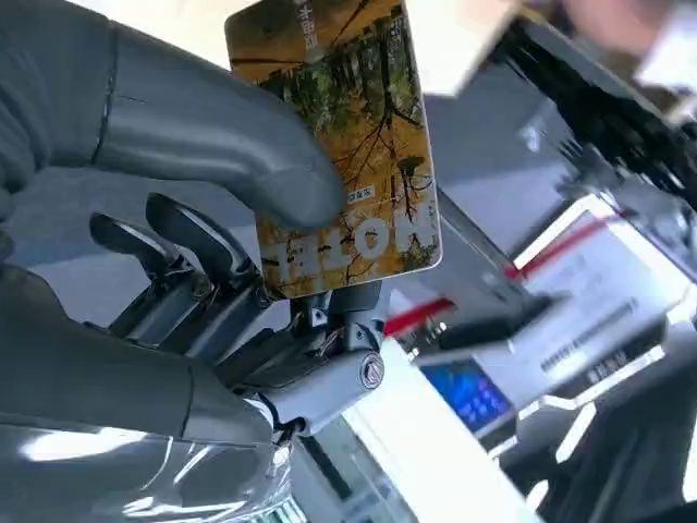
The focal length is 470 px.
| farther one between point (476,266) and point (682,72) | point (476,266) |
| point (502,281) distance from lens (feet) | 4.8 |
| point (431,78) z-depth (feet) | 1.8 |
| est. distance point (554,82) to point (578,157) (feet) | 1.2 |
| point (578,157) depth estimate (feet) | 6.0 |
| camera-to-point (554,82) distance (feet) | 6.4 |
| point (643,118) range from camera (feet) | 5.9 |
| point (502,281) to point (431,78) dist (feet) | 3.3 |
